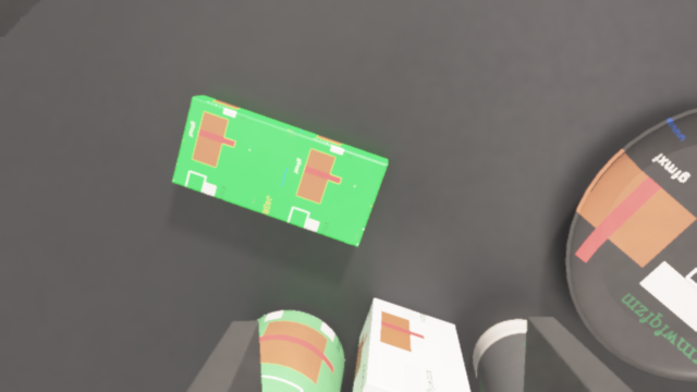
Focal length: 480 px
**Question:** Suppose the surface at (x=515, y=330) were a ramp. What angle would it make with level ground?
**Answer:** around 89°

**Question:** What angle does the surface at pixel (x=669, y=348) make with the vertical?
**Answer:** around 69°

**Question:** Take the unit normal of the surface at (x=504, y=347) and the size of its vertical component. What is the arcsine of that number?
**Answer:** around 0°

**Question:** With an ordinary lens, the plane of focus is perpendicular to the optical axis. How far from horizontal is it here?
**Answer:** around 15°

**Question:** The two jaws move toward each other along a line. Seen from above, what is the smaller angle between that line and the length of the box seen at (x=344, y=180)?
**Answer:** around 20°

